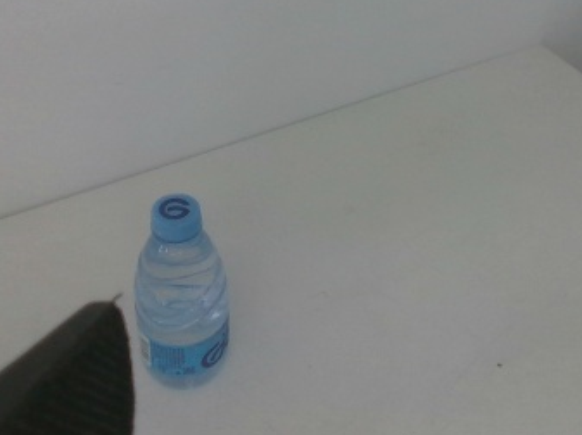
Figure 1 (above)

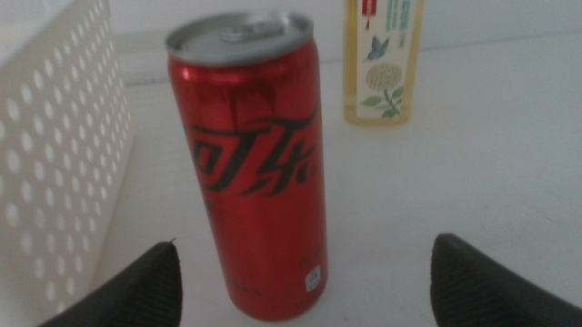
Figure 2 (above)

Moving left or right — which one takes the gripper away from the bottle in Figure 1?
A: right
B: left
A: right
